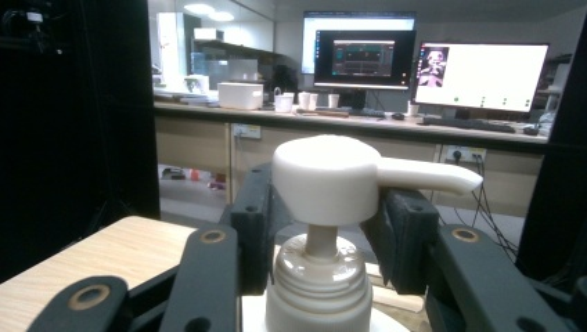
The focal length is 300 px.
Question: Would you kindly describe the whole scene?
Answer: In the foreground, dark gripper fingers sit on either side of a white pump dispenser, near a light wood-coloured surface. Behind it, a long counter holds lit monitors, a white box and some white cups. Dark panels frame the left and right sides of the view, and cables hang below the counter on the right.

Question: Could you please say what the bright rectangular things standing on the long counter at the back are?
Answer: They are computer monitors.

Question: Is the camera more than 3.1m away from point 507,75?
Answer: No.

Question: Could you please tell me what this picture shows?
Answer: A dark two-fingered gripper is positioned around the white pump top of a bottle, with a desk and computer monitors in the background.

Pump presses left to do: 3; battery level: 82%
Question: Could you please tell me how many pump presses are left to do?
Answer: 3 pump presses

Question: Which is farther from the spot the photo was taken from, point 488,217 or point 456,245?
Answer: Point 488,217.

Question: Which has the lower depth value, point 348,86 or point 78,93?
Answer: Point 78,93.

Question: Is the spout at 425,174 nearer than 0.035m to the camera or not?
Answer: No.

